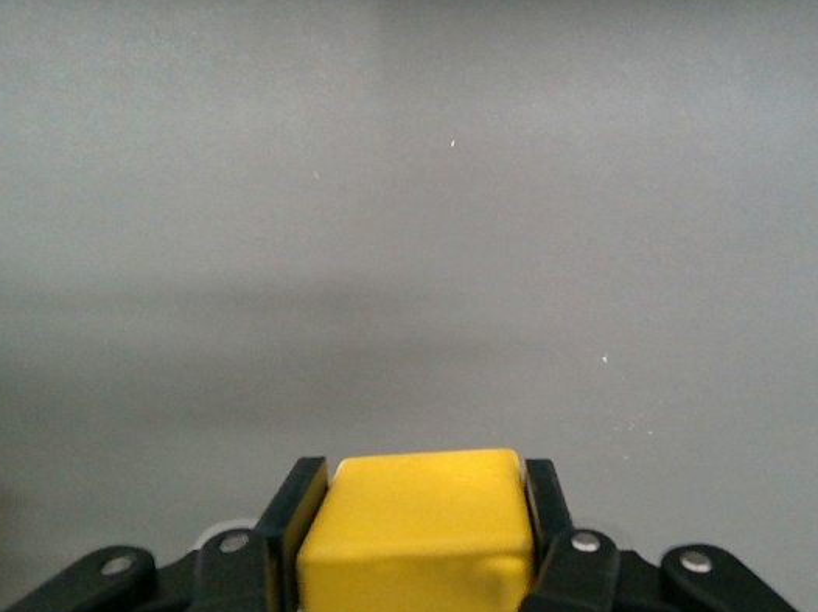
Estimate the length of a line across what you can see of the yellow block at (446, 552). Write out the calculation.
Physical span ≈ 4.7 cm
Endpoints: (299, 552), (531, 552)
Span in pixels = 531 − 299 = 232 px
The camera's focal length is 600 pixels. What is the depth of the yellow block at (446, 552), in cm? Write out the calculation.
Depth = focal length × physical span / span in pixels = 600 × 4.7 / 232 = 12.2 cm
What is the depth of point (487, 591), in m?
0.12
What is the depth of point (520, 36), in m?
0.48
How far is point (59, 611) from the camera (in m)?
0.09
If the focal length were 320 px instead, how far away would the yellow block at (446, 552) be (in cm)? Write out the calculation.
Depth = focal length × physical span / span in pixels = 320 × 4.7 / 232 = 6.5 cm
